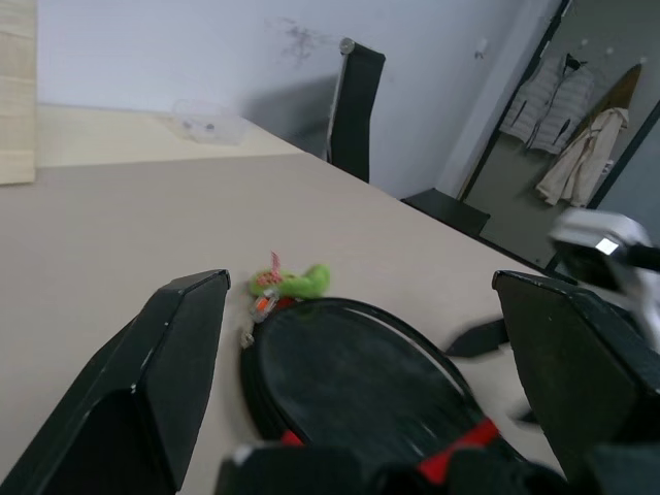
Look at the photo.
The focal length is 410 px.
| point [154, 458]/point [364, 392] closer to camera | Point [154, 458]. |
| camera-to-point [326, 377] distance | 276 mm. |
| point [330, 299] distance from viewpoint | 349 mm. |
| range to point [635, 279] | 227 mm. |
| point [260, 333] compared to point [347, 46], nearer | Point [260, 333]. |
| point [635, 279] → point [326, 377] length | 195 mm. |
